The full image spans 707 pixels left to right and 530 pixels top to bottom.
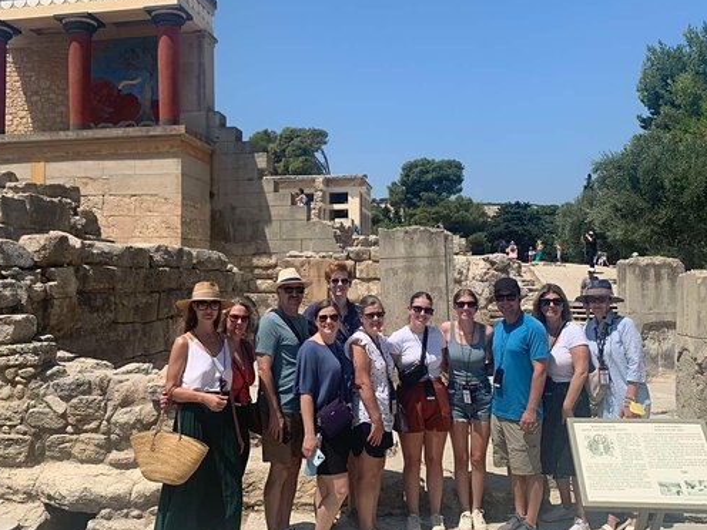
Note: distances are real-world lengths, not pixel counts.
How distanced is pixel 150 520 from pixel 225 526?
38.5 inches

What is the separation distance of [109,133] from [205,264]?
5.48m

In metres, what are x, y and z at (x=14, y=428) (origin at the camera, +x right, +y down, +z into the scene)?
(-2.40, 1.16, 4.88)

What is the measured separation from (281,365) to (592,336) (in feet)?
7.18

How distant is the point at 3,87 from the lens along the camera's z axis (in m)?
15.1

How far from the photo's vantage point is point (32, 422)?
488 cm

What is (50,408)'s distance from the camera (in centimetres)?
489

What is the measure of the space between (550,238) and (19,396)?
201 feet

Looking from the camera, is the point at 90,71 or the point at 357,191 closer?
the point at 90,71

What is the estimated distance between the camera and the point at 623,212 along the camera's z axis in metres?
25.1

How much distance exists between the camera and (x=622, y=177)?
84.6ft

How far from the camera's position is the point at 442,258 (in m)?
8.73

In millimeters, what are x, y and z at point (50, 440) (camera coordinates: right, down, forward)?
(-2151, 1250, 4897)

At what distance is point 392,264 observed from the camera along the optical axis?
8789 mm

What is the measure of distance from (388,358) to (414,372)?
226 mm

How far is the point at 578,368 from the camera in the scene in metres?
4.47

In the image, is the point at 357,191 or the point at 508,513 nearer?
the point at 508,513

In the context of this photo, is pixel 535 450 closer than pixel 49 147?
Yes

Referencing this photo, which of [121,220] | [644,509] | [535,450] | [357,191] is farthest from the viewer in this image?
[357,191]

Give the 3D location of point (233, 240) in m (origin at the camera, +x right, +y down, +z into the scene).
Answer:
(-2.61, -0.54, 15.10)

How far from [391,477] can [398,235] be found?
4.22 meters

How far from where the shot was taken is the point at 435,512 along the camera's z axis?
4.63 metres

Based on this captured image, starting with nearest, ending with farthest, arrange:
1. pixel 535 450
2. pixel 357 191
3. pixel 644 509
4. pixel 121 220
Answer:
pixel 644 509 → pixel 535 450 → pixel 121 220 → pixel 357 191
